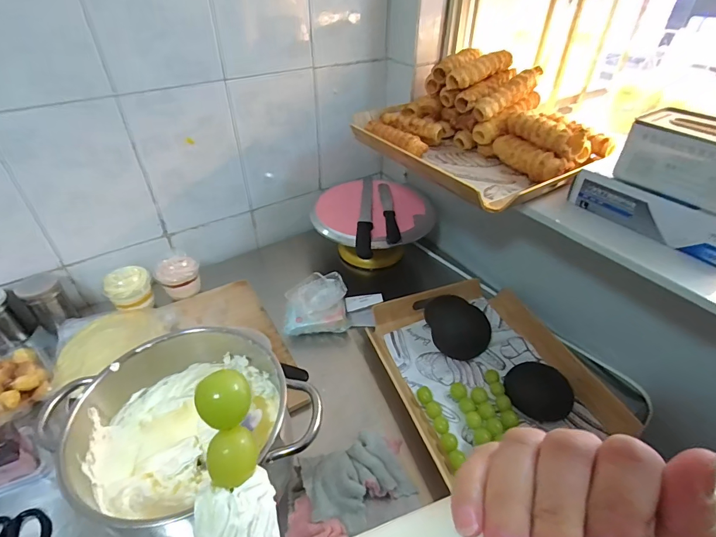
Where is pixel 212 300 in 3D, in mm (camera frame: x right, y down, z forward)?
(-309, 69, 831)

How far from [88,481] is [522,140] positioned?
0.786 m

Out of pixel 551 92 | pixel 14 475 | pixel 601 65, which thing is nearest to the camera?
pixel 14 475

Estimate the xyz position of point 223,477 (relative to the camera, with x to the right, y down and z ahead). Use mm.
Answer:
(-64, 100, 187)

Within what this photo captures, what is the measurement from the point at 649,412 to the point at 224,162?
0.962m

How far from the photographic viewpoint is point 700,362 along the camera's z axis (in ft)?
1.960

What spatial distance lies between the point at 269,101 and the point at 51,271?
568mm

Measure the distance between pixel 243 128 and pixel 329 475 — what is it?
0.696 metres

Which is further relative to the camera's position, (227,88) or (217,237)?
(217,237)

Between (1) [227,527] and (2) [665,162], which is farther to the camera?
(2) [665,162]

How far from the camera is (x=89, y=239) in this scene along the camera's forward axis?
0.805 metres

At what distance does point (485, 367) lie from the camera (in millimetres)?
724

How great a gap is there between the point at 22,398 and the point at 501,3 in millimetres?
1294

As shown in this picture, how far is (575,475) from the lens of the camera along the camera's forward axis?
0.145 m

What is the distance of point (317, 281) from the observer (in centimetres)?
83.5

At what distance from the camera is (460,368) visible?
28.22 inches

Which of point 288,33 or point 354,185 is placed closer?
point 288,33

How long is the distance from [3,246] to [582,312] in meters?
1.093

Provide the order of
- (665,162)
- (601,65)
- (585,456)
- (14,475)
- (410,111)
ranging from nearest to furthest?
(585,456)
(665,162)
(14,475)
(410,111)
(601,65)

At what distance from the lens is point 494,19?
1.006 m

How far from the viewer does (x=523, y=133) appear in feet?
2.278

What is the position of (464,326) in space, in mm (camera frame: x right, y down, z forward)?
(204, 111, 748)

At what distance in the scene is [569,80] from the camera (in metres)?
1.164
